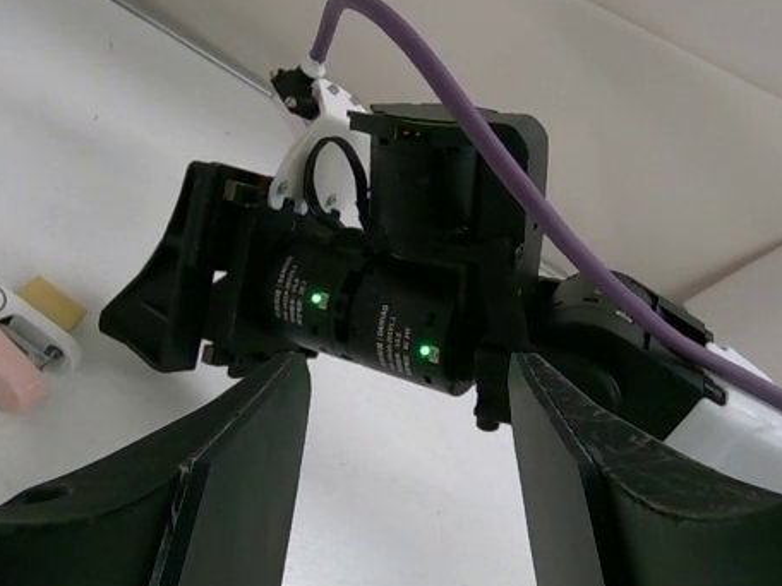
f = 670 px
How far forward is the small yellow eraser @ column 42, row 295, measured from the fingertips along where the gripper points? Answer in centimetres. Just the number.
14.5
Compared with the jaws, is the small yellow eraser @ column 42, row 295 on the left or the right?
left
